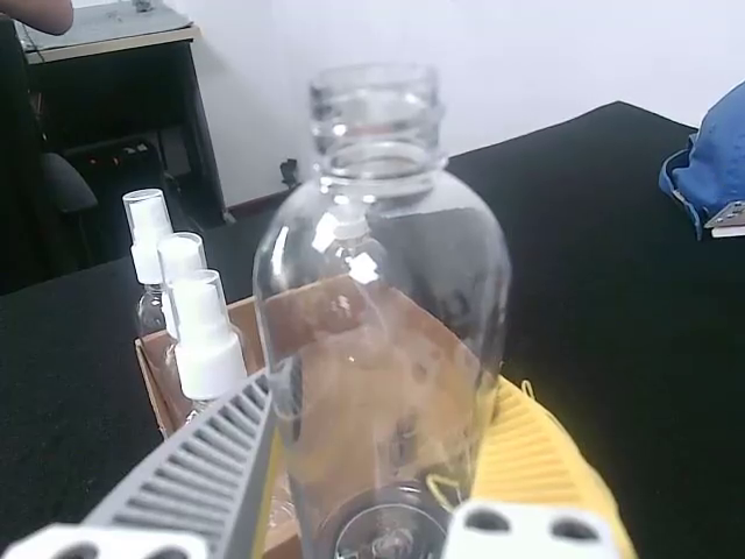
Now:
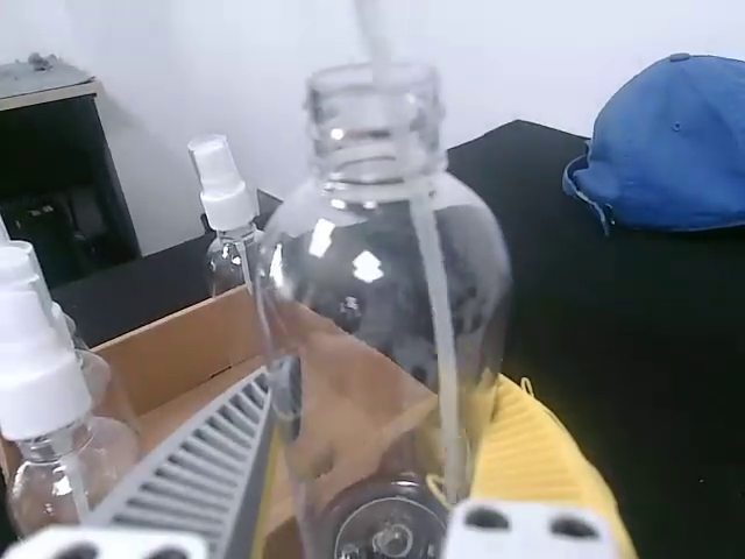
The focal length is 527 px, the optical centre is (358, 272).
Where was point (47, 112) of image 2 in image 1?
[147, 54]
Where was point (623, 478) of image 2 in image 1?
[681, 486]
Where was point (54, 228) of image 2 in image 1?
[145, 166]
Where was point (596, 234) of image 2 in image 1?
[688, 238]
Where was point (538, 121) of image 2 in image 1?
[640, 105]
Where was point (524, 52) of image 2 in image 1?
[635, 31]
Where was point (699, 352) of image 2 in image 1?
out of view
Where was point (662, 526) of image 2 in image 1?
[712, 535]
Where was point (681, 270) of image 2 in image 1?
out of view
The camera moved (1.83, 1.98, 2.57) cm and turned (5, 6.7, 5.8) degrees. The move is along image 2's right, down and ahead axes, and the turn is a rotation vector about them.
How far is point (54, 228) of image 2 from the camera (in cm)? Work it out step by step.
Same point in image 1: (145, 166)
Lens distortion: small
With the camera's turn undone = (145, 166) rotated by (-5, -6.7, -5.8) degrees = (65, 235)
Parallax in x = 65 - 54 = 11 px
Pixels from centre = 65 - 358 = -293 px
Depth = (focal length * move right - pixels from centre * move ahead) / parallax = (527 * 1.83 - (-293) * 2.57) / 11 = (964.41 - (-753.01)) / 11 = 1717.42 / 11 = 156.1 cm
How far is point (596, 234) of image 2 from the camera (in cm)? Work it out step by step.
Same point in image 1: (688, 238)
Lens distortion: small
With the camera's turn undone = (688, 238) rotated by (-5, -6.7, -5.8) degrees = (604, 257)
Parallax in y = 257 - 234 = 23 px
Pixels from centre = 257 - 272 = -15 px
Depth = (focal length * move down - pixels from centre * move ahead) / parallax = (527 * 1.98 - (-15) * 2.57) / 23 = (1043.46 - (-38.55)) / 23 = 1082.01 / 23 = 47.0 cm
